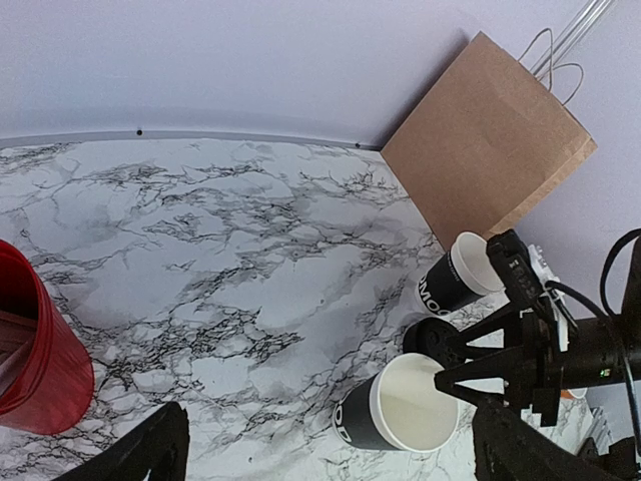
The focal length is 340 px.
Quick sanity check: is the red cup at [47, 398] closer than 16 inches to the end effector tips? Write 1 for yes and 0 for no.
1

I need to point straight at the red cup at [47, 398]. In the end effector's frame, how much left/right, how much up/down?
left 6.8 inches / down 2.3 inches

